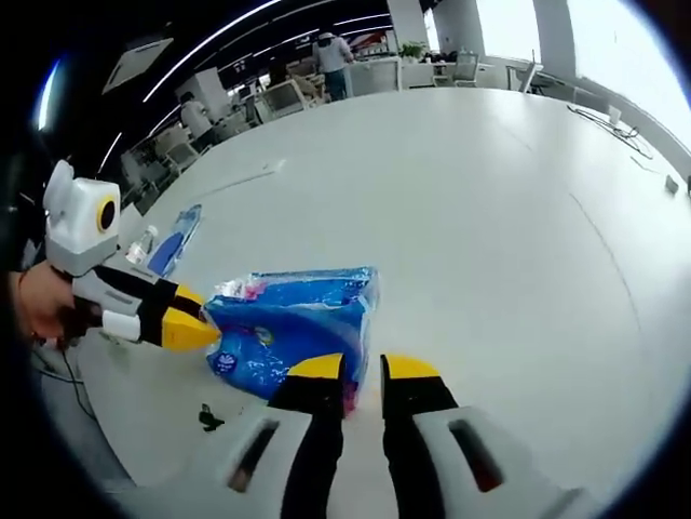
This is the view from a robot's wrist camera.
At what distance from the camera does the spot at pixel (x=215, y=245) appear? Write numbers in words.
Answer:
two hundred seventy-two millimetres
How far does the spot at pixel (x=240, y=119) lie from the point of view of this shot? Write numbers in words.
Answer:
two thousand seven hundred forty-four millimetres
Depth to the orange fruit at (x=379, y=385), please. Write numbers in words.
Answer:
orange fruit not visible
